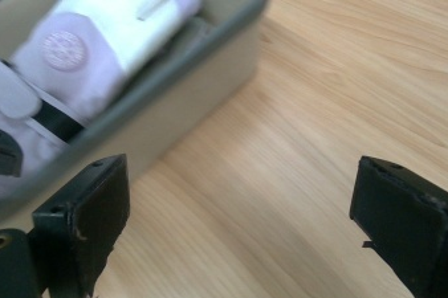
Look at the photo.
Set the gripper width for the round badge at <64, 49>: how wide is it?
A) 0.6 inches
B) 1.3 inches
B
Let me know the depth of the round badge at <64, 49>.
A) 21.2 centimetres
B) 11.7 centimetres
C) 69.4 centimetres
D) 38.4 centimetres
A
